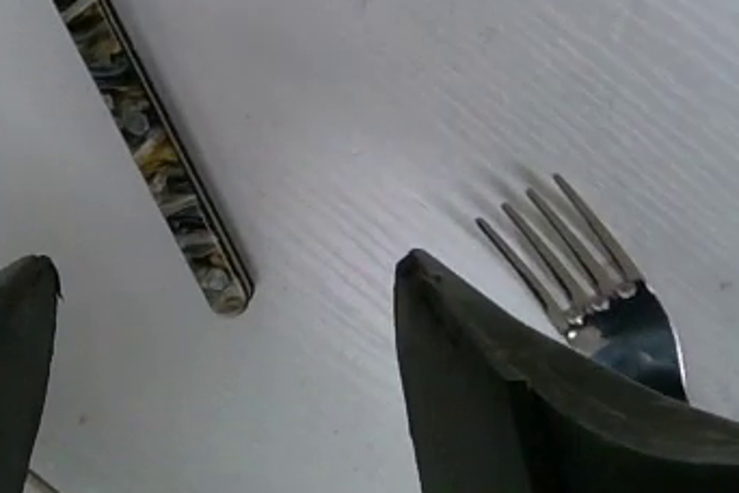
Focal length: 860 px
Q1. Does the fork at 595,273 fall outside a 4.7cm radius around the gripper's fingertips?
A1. yes

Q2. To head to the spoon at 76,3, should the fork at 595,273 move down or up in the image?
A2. up

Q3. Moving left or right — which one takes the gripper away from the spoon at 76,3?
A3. right

